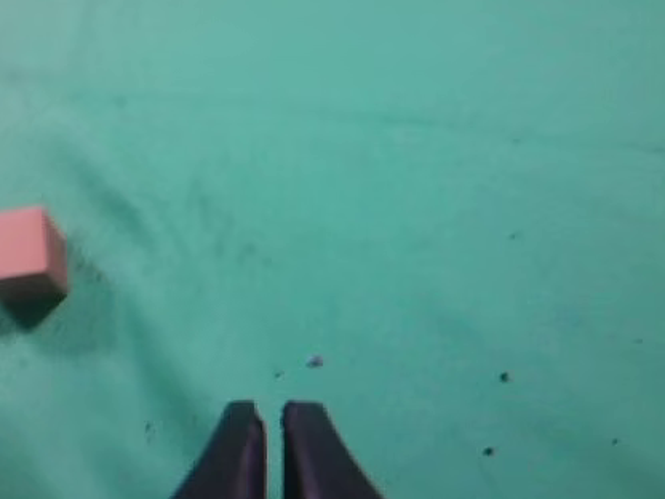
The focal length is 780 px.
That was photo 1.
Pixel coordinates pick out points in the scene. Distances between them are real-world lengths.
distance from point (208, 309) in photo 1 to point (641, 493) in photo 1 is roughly 7.1 inches
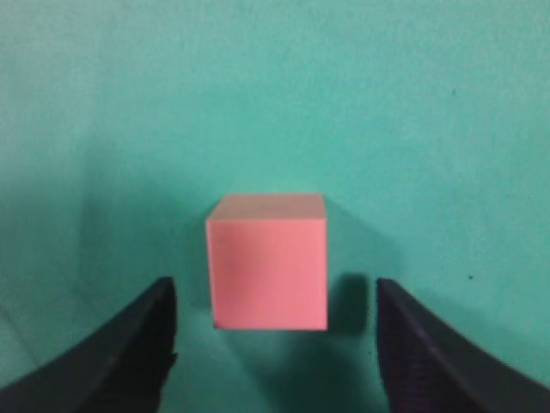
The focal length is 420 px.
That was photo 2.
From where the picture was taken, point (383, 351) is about 4.2 inches away.
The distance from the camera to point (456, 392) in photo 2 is 2.8 inches.
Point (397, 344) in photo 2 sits 3.9 inches from the camera.
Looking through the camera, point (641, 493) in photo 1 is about 12.2 inches away.
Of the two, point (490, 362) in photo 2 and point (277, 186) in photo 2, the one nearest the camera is point (490, 362) in photo 2.
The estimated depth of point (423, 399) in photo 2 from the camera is 3.3 inches.
